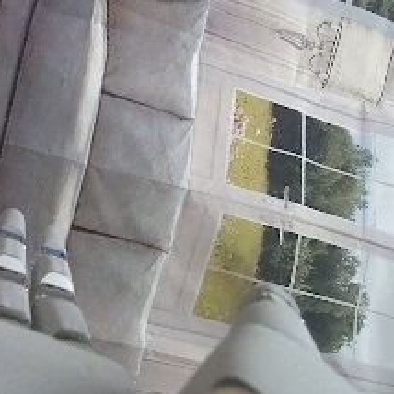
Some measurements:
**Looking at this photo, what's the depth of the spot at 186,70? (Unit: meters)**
Estimated at 0.656 m.

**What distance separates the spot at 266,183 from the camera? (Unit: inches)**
26.4 in from the camera.

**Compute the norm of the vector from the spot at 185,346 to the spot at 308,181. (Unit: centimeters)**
roughly 30.4 cm

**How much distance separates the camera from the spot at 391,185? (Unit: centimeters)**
The depth is 77.8 cm.

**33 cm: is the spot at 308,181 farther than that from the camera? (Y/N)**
Y

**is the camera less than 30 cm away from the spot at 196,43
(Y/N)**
N

